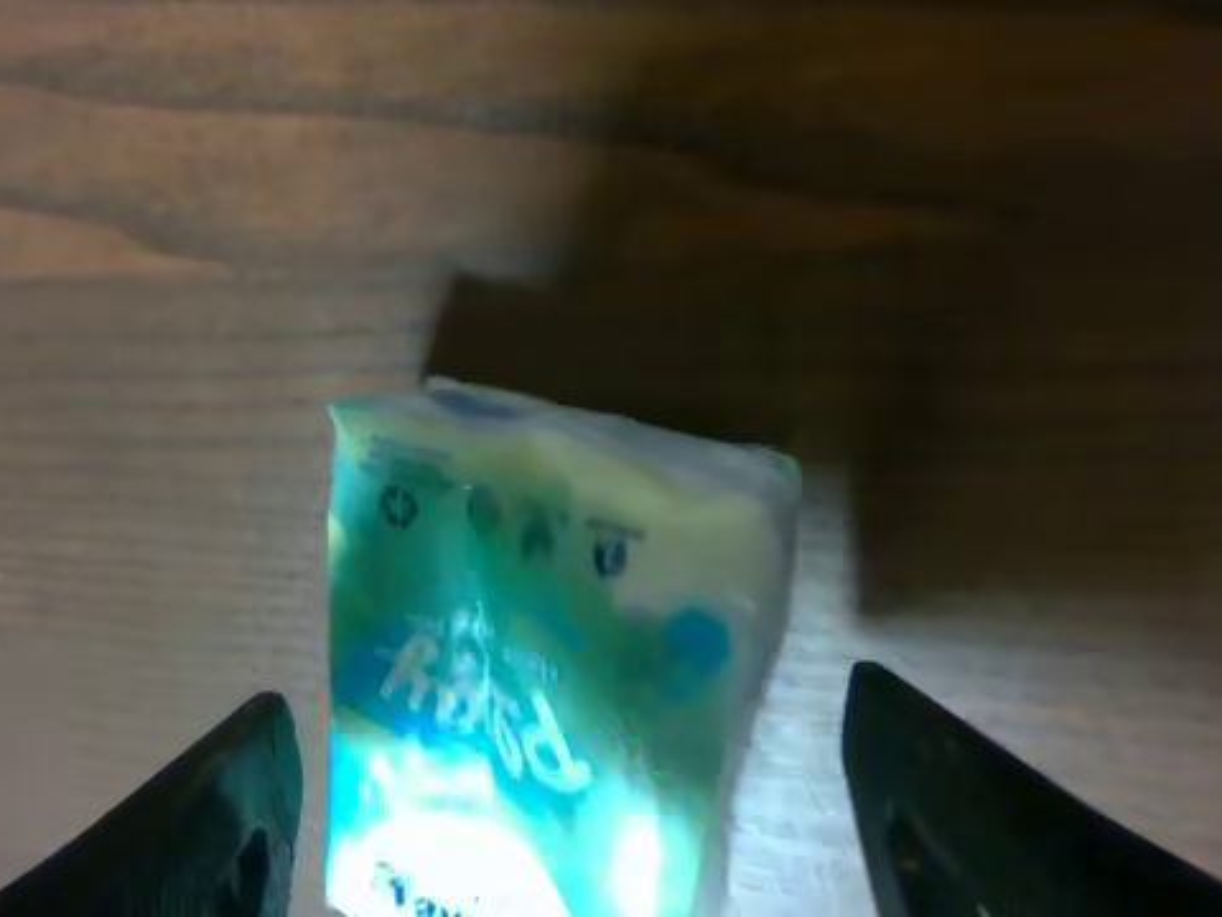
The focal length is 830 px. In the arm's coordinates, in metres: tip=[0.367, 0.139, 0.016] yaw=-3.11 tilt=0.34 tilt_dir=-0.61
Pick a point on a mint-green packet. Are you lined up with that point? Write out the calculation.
Mint-green packet: pixel (566, 538)
Spot straight below the gripper: (548, 758)
Gap right in the image ≈ 0.003 m
Gap up in the image ≈ 0.029 m
Image right, in the arm's axes = (cos(yaw), sin(yaw)) = (cos(-3.11), sin(-3.11)) = (-1.000, -0.032)
Image up, in the arm's axes = (-sin(yaw), cos(yaw)) = (0.032, -1.000)
Move = gap right * image right + gap up * image up = 0.003 * (-1.000, -0.032) + 0.029 * (0.032, -1.000) = (-0.002, -0.029) m
New position = tip + move = (0.367, 0.139) + (-0.002, -0.029) = (0.365, 0.110) m
Length of the move = sqrt((-0.002)^2 + (-0.029)^2) = 0.029 m
Lined up (within 0.02 m)? 0.029 >= 0.02, so no
